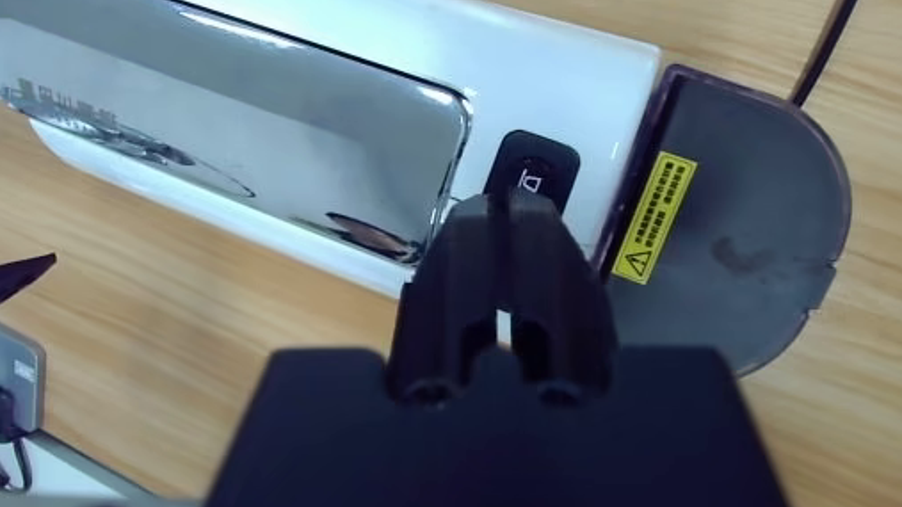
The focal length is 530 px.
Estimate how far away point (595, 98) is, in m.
0.13
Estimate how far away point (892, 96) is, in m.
0.29
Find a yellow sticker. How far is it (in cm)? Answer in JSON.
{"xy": [671, 173], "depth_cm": 17.3}
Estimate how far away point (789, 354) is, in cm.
33.7
